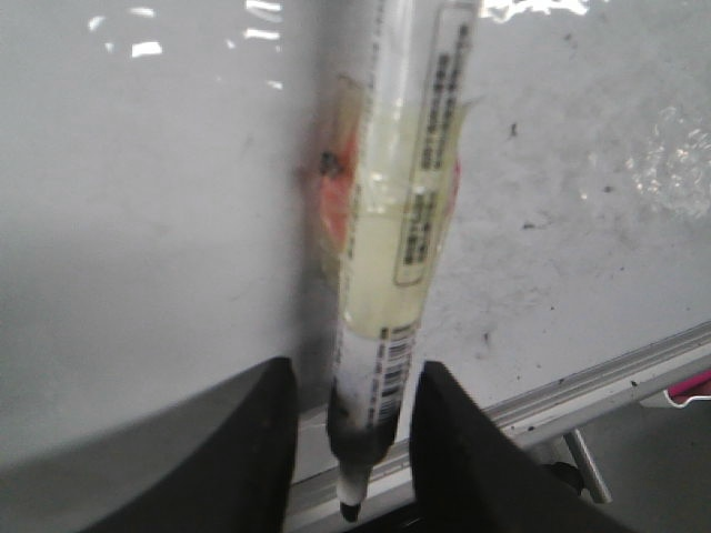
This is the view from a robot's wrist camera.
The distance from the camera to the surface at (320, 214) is 11.2 cm.
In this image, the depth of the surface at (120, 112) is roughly 8.9 cm.
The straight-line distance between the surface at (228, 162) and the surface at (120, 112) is 1.9 cm.
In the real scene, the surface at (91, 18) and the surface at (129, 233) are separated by 3.5 cm, point to point.
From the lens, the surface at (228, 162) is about 9.9 cm away.
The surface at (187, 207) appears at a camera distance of 10.0 cm.
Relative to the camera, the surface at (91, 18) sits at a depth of 8.2 cm.
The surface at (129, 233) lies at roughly 9.7 cm from the camera.
